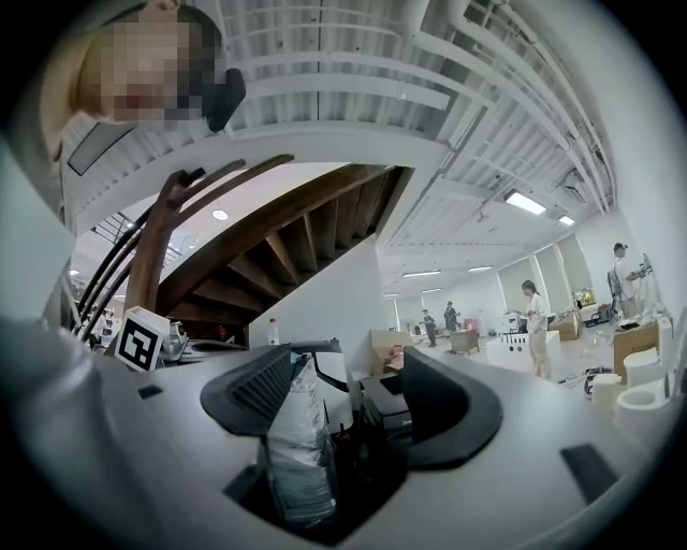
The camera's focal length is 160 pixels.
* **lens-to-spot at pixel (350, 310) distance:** 206.3 centimeters
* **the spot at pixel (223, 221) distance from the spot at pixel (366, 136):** 122.1 centimeters
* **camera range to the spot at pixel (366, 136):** 89.0 centimeters
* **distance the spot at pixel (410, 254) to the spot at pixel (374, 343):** 201.8 centimeters
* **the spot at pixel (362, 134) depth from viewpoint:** 87.3 centimeters
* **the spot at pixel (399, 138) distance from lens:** 89.7 centimeters
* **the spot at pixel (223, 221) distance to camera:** 108.4 centimeters
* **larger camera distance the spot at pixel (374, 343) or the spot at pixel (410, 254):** the spot at pixel (410, 254)
